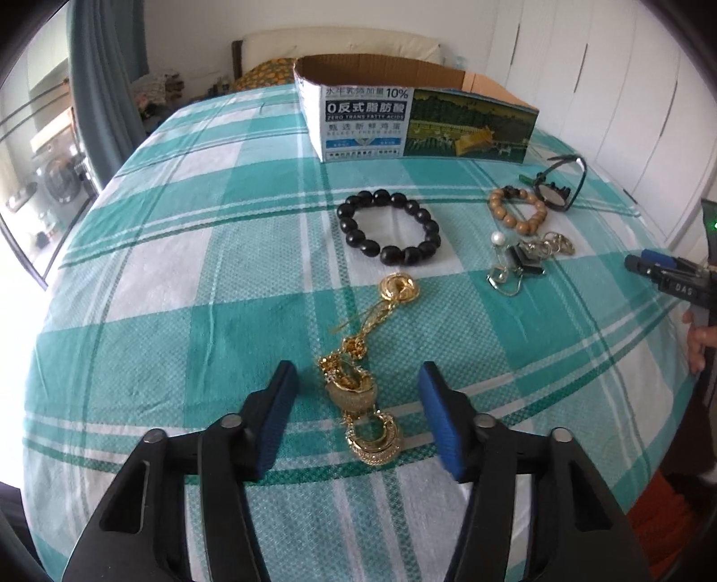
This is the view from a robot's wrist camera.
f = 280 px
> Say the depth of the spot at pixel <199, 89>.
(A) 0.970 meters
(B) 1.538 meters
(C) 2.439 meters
(B) 1.538 meters
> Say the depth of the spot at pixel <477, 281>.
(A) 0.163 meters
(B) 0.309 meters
(A) 0.163 meters
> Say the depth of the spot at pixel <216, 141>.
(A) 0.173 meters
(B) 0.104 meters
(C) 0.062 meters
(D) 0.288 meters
(D) 0.288 meters
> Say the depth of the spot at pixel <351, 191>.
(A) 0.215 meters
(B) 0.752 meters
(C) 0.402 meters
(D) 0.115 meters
(A) 0.215 meters
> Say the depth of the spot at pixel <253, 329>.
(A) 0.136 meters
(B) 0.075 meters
(A) 0.136 meters
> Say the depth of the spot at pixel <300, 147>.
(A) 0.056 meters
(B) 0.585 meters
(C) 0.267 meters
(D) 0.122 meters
(C) 0.267 meters
